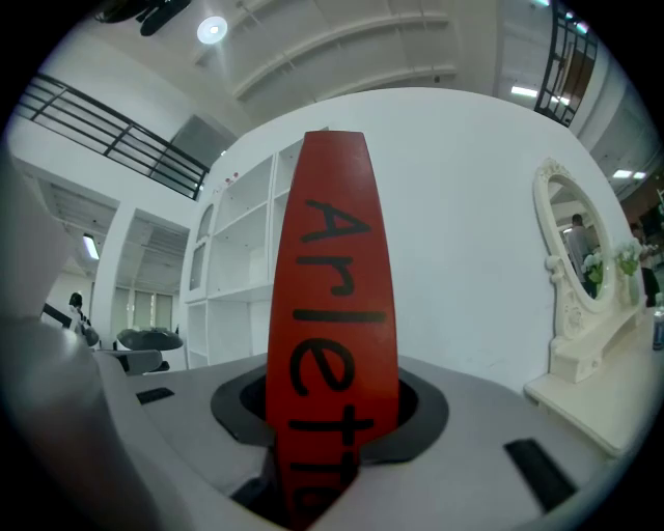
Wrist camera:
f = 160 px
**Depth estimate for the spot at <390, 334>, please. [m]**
0.065 m

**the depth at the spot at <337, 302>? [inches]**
2.7 in

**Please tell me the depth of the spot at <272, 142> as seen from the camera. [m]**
1.223 m

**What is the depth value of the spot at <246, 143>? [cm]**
157.9 cm

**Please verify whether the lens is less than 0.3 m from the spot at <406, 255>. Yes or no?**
no

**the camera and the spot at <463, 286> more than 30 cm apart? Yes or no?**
yes

